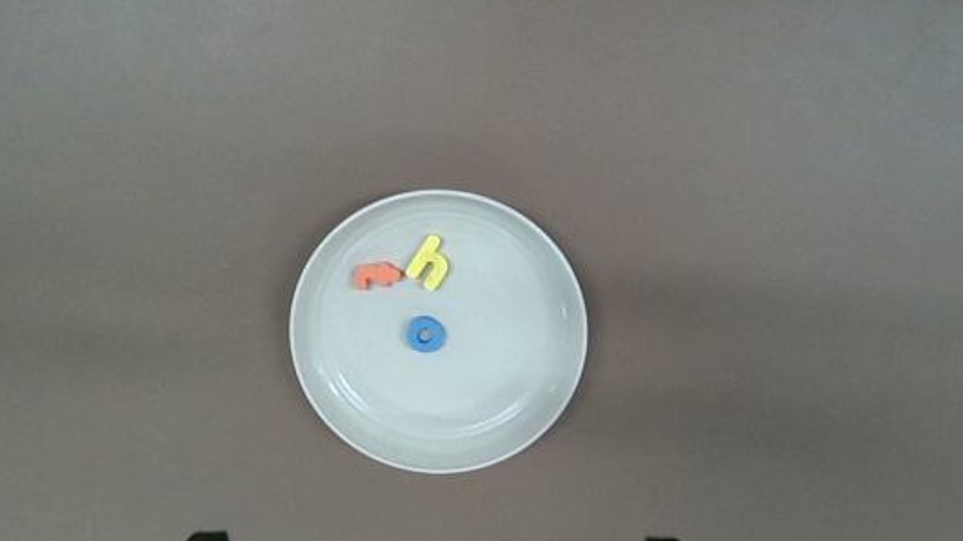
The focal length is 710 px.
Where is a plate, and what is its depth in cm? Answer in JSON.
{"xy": [438, 322], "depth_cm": 48.9}
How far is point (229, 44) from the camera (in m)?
0.444
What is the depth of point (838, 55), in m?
0.455
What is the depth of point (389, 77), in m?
0.452
